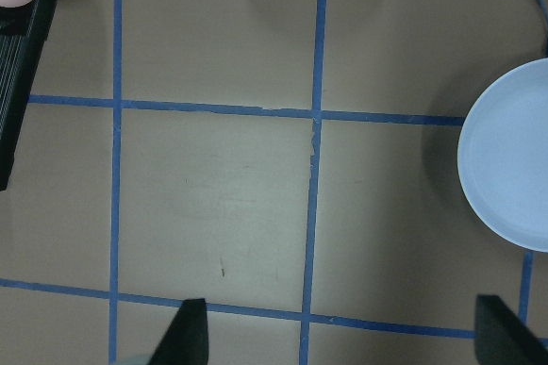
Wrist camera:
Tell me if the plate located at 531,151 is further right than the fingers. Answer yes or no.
Yes

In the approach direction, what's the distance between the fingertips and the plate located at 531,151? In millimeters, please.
I'd say 310 millimeters.

